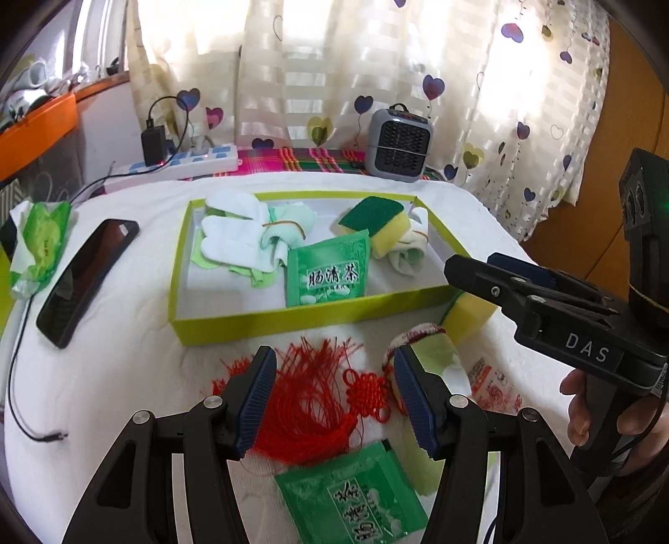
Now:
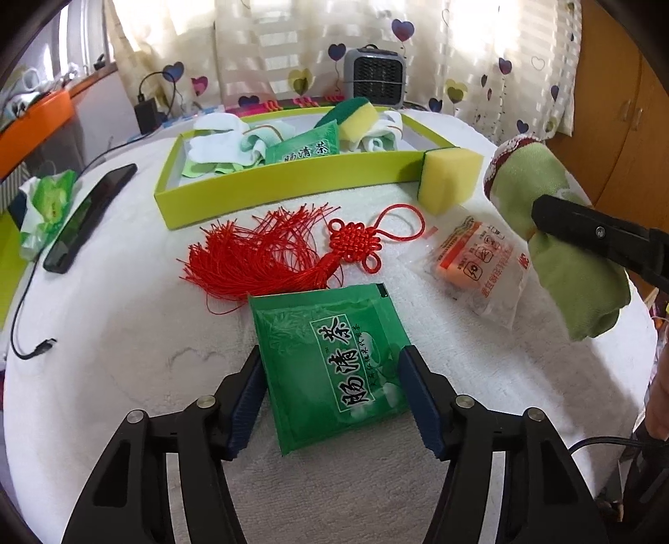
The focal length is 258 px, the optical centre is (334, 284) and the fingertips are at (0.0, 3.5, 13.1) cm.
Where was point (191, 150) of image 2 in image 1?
[204, 235]
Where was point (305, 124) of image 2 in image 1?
[327, 208]
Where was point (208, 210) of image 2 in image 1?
[228, 336]
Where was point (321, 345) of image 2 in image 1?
[337, 506]
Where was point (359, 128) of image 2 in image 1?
[388, 240]
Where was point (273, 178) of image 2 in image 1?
[301, 316]
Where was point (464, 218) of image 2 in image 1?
[477, 361]
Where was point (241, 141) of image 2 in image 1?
[261, 238]
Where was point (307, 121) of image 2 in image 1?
[330, 206]
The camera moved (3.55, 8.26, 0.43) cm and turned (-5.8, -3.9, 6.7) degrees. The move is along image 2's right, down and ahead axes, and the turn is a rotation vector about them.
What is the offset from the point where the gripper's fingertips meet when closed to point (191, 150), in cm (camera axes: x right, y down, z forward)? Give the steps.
In image 1: (204, 235)
Lens distortion: too large to triangulate
Estimated depth ≈ 19.2 cm
Right of the camera ≈ -13.5 cm
Down from the camera ≈ -12.6 cm
Offset = (right, down, depth) - fingertips = (-13.5, -12.6, 19.2) - (0.0, 3.5, 13.1) = (-13.5, -16.1, 6.1) cm
Between the fingers? no
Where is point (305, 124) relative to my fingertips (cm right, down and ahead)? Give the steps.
In image 1: (327, 208)
Lens distortion: too large to triangulate
Estimated depth ≈ 26.6 cm
Right of the camera ≈ -3.5 cm
Down from the camera ≈ -19.2 cm
Offset = (right, down, depth) - fingertips = (-3.5, -19.2, 26.6) - (0.0, 3.5, 13.1) = (-3.5, -22.7, 13.5) cm
Between the fingers? no
